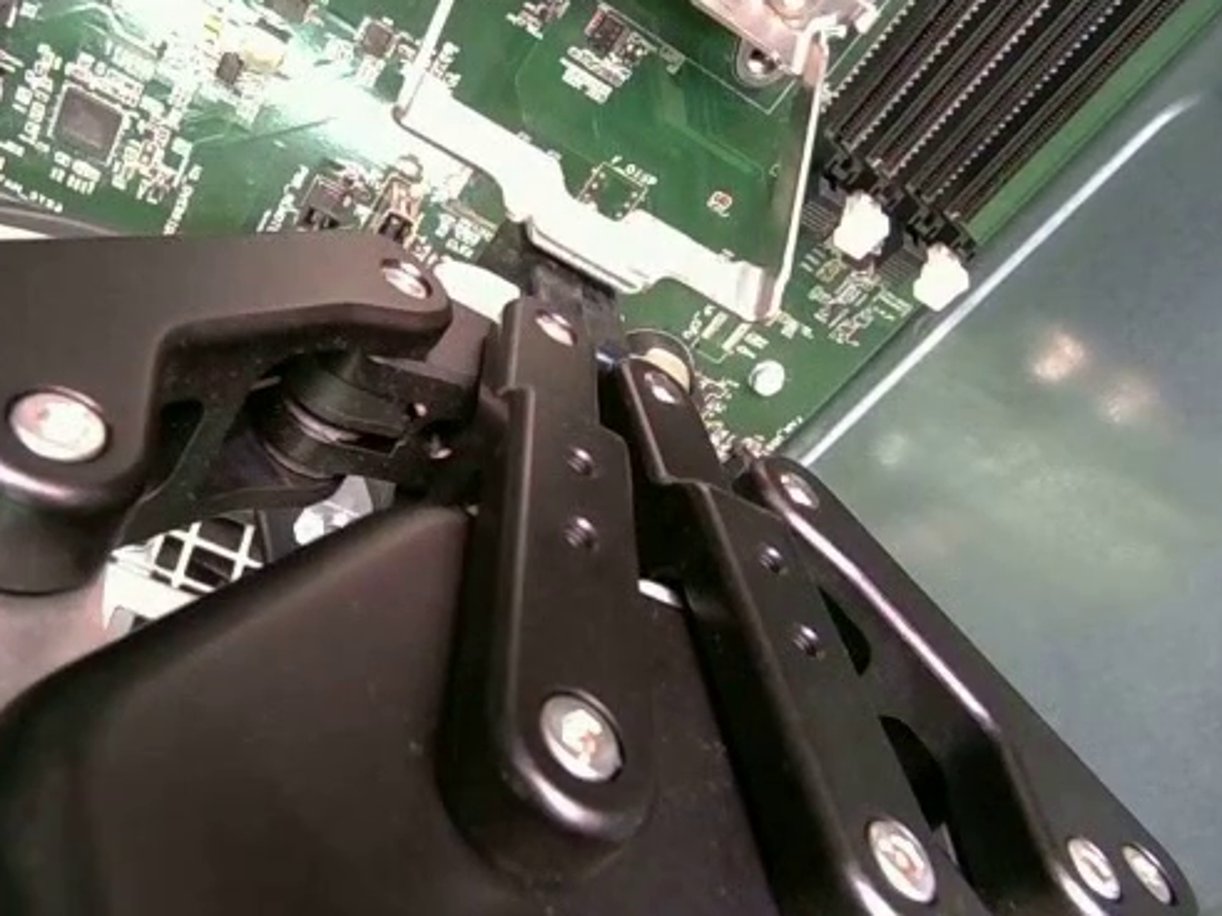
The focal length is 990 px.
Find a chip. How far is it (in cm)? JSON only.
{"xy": [88, 125], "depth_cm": 18.4}
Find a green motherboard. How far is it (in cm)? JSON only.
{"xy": [192, 68], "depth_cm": 17.7}
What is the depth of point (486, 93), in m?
0.179
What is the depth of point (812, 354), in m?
0.213
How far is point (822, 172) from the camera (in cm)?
17.9
